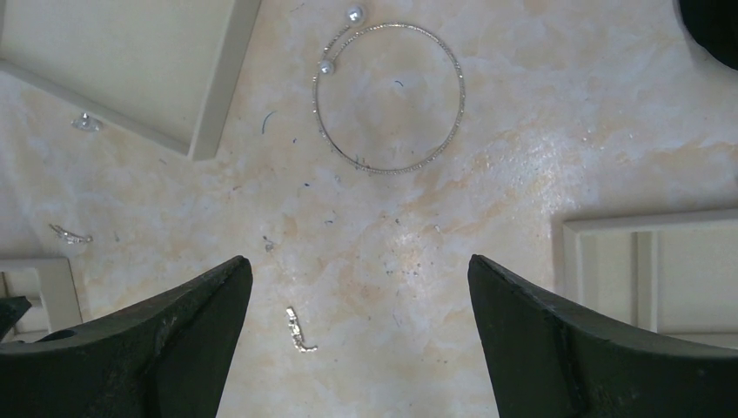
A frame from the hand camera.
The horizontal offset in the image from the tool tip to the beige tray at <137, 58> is nineteen centimetres to the left.
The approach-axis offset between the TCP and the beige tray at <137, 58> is twenty-two centimetres.
